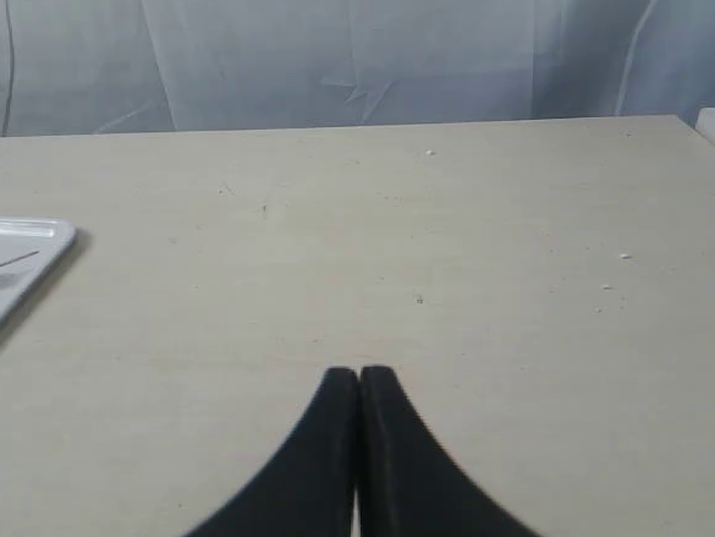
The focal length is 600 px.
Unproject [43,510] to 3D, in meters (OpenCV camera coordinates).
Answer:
(-0.152, 0.117, 0.300)

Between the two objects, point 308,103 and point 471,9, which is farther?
point 308,103

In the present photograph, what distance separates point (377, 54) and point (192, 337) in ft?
1.584

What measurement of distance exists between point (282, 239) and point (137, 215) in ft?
0.449

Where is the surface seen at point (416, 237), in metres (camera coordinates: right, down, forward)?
(0.048, -0.025, 0.488)

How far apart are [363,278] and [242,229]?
0.407ft

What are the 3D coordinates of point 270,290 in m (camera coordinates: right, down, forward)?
(-0.063, 0.016, 0.436)

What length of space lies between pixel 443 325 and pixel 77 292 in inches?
10.31

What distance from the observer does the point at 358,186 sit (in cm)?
56.3

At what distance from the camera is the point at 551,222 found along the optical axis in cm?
50.2

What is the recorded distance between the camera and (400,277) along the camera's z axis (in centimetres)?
44.4

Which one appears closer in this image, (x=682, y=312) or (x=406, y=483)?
(x=406, y=483)

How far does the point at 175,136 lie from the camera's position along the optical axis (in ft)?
2.202

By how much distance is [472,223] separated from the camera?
0.503 metres

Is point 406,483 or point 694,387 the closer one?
point 406,483

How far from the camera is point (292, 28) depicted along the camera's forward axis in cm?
72.8

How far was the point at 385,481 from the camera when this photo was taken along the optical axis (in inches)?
3.09

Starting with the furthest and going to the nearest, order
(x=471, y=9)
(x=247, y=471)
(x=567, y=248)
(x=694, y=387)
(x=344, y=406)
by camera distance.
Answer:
(x=471, y=9) > (x=567, y=248) > (x=694, y=387) > (x=247, y=471) > (x=344, y=406)

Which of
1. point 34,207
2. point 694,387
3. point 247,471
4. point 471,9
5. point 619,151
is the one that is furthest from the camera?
point 471,9

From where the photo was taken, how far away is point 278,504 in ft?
0.237

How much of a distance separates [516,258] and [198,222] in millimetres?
266

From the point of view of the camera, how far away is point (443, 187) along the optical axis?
557 mm

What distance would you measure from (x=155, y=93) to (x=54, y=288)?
0.425 m
